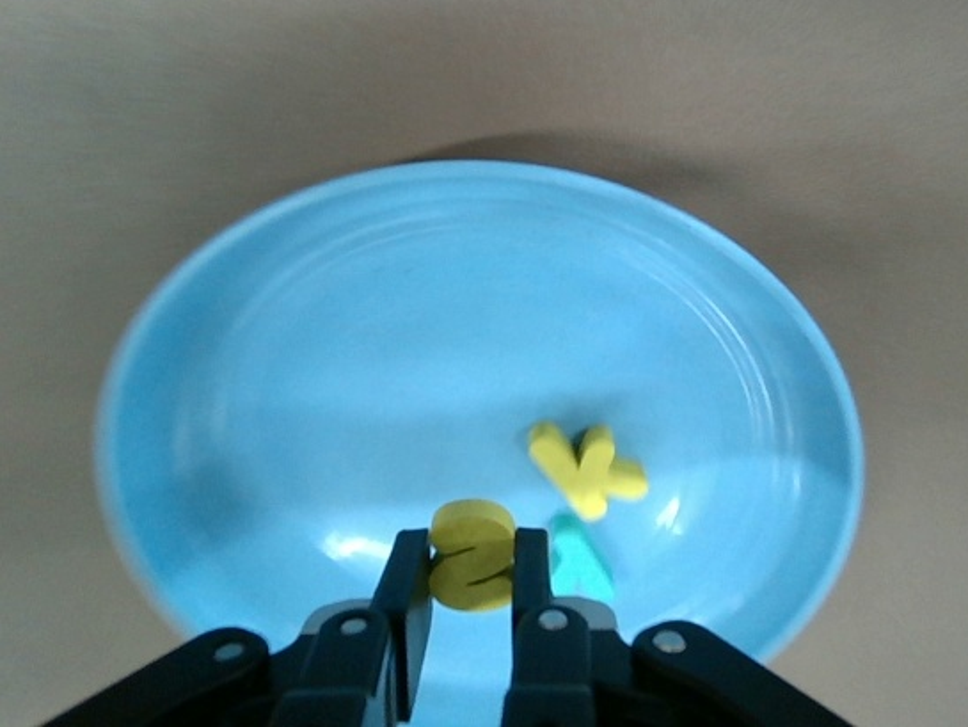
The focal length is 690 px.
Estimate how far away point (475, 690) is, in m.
0.233
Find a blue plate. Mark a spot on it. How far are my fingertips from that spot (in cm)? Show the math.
Where the fingertips would meet: at (472, 568), depth ≈ 16.4 cm
Blue plate: at (297, 336), depth ≈ 17.9 cm
Ahead = object depth − fingertip depth = 17.9 − 16.4 = 1.5 cm
Right of the fingertips ≈ -4.6 cm
Down from the fingertips ≈ -5.5 cm
Total distance = √(ahead² + right² + down²) = √(1.5² + (-4.6)² + (-5.5)²) = 7.3 cm
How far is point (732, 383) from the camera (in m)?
0.182
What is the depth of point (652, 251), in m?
0.162
